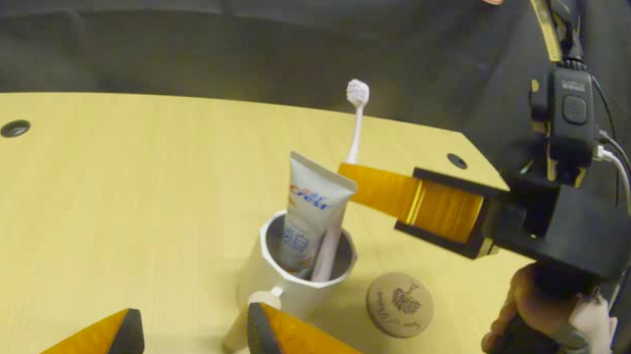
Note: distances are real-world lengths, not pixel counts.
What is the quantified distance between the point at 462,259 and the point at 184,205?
43.0 cm

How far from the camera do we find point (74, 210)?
0.312 meters

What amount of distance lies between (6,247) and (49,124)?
305mm

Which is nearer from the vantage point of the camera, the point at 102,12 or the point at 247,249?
the point at 247,249

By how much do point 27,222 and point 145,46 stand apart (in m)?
0.442

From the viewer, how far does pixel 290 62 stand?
0.630 m

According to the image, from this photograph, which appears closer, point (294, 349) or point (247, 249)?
point (294, 349)

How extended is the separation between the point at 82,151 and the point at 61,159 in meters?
0.037

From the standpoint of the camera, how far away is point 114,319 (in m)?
0.110

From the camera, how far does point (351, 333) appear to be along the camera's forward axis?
0.322 m

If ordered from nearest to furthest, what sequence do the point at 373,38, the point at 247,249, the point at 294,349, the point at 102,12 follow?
the point at 294,349, the point at 247,249, the point at 102,12, the point at 373,38

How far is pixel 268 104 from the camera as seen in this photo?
67.8cm

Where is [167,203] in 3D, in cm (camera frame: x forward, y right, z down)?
(37.7, -18.3, 3.9)

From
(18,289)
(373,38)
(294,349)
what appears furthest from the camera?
(373,38)

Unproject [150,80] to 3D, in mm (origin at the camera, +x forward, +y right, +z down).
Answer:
(569, -318, -229)

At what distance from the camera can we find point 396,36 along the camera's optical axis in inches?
25.64

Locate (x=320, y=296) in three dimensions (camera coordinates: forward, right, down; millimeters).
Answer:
(256, 10, 110)

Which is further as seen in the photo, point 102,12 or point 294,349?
point 102,12

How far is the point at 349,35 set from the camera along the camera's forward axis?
24.60 inches

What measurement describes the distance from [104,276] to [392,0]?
0.746m

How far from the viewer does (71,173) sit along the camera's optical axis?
0.355 metres

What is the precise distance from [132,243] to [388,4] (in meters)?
0.686

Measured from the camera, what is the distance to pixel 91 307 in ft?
0.756
